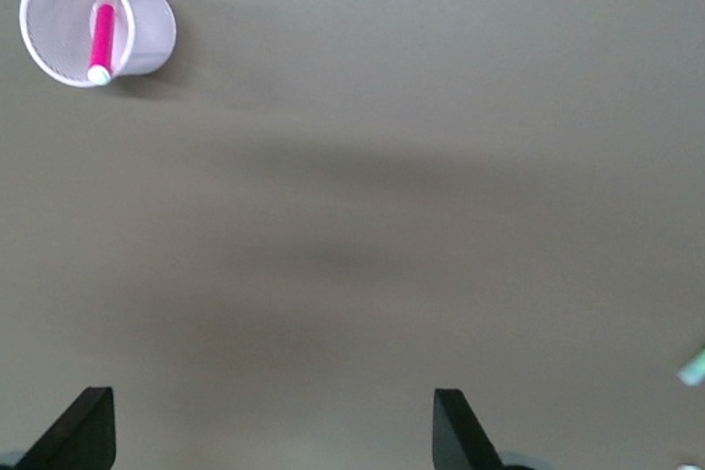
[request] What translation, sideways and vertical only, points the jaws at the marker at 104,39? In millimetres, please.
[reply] The move is 151 millimeters to the left and 162 millimeters up.
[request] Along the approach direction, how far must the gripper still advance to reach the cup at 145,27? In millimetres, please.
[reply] 285 millimeters along the approach axis.
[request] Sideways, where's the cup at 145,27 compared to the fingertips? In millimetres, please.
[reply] It comes to 122 millimeters to the left.
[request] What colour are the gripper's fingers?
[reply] Black
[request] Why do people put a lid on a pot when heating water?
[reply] A lid keeps the heat in so the water boils faster.
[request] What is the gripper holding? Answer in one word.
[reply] Nothing
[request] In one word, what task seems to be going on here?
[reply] Tidying
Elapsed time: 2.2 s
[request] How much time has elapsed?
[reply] 2.2 s
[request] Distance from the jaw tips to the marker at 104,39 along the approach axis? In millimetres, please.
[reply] Approx. 271 millimeters.
